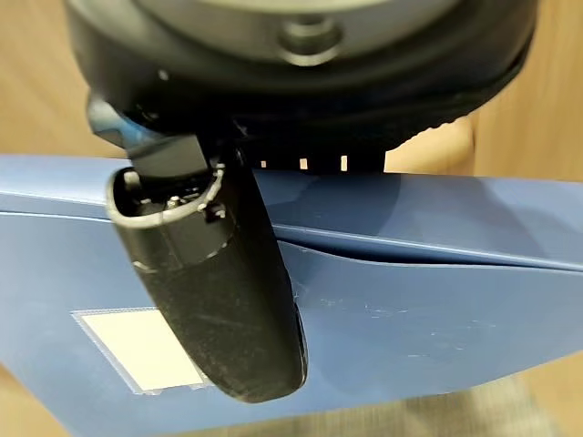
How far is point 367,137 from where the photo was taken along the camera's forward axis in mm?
70

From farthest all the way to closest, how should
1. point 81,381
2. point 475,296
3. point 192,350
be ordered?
point 81,381 → point 475,296 → point 192,350

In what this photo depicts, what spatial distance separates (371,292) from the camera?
0.097 m

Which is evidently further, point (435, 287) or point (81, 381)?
point (81, 381)

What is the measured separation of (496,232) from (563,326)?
0.171ft

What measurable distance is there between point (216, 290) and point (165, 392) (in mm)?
130

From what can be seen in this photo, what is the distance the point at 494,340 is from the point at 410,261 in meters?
0.059

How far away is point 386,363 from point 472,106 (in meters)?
0.110

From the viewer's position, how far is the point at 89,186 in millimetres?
90

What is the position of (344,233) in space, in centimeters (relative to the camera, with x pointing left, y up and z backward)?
(-1.7, -0.2, -8.5)

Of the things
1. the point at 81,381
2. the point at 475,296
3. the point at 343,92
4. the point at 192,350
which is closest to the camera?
the point at 343,92

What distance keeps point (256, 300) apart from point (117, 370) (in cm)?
12.4

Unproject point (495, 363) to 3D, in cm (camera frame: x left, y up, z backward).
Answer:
(-9.0, -5.9, -12.1)

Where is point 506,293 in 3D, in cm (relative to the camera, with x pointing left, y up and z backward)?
(-7.3, -2.2, -9.3)

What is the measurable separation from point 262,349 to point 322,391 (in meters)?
0.089

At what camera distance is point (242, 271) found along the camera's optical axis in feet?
0.201

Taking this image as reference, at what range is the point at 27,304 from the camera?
118 millimetres

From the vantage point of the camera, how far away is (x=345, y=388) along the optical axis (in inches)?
5.50

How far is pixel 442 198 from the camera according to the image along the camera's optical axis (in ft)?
0.322

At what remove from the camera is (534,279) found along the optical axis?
0.288 ft

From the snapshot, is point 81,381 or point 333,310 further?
point 81,381

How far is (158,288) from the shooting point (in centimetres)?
6.2

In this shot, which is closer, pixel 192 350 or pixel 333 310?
pixel 192 350
